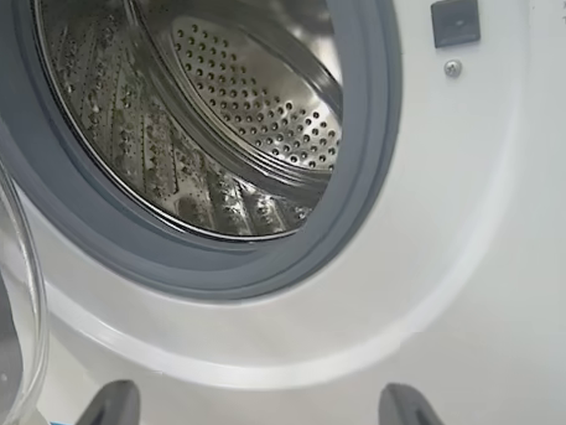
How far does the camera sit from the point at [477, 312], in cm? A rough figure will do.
38 centimetres
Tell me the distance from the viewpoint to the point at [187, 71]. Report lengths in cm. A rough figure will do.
82 centimetres
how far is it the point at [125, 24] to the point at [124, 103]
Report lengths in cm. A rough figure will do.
10 centimetres
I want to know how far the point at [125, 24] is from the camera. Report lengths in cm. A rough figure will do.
79 centimetres
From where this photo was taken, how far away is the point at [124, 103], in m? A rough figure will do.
0.76 metres
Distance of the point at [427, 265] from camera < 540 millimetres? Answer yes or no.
Yes
